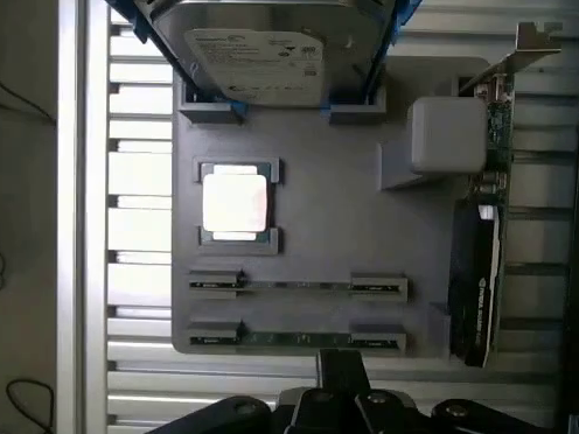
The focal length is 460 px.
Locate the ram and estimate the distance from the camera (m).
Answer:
(295, 340), 0.317 m

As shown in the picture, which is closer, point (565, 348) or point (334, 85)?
point (334, 85)

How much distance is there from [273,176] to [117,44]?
0.15m

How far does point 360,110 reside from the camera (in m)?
0.28

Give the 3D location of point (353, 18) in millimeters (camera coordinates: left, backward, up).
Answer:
(-25, -183, 78)

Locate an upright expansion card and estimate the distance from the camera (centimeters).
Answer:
(483,242), 23.9 centimeters

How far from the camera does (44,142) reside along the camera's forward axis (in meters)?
1.21

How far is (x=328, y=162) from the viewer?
315mm

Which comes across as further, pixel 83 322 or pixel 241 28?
pixel 83 322

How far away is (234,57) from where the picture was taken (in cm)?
22.6

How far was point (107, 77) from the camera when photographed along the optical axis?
33.3 cm

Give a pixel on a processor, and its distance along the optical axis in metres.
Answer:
(236, 202), 0.304 metres

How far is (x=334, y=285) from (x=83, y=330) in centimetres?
19.0

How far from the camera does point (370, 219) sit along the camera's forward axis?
314 millimetres

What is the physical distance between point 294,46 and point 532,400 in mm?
292

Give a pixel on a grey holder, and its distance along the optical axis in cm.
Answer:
(326,219), 31.5 cm

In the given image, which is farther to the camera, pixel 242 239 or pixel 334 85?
pixel 242 239

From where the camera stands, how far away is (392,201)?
0.31m

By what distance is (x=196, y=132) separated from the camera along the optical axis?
1.051ft

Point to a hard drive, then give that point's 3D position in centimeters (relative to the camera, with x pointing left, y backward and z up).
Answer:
(266, 49), at (1.0, -21.5, 7.7)

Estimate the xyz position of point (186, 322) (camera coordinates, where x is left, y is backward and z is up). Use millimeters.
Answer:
(73, -322, -74)

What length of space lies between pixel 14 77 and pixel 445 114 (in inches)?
52.40
